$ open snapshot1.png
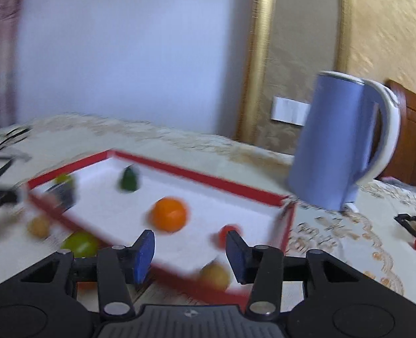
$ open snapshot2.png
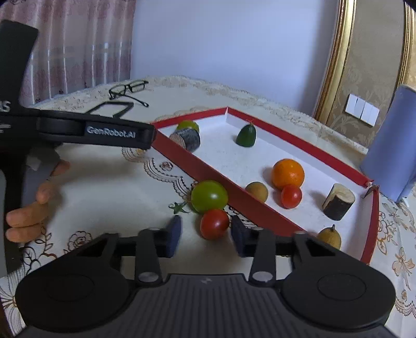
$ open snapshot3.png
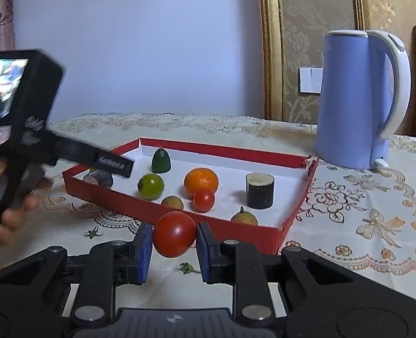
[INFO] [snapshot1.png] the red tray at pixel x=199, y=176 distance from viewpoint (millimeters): 374
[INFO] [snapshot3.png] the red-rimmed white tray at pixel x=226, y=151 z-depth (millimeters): 453
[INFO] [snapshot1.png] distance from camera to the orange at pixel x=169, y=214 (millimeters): 270
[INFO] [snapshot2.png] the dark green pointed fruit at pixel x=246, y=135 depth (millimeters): 302
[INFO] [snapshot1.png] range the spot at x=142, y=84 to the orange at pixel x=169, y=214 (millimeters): 888
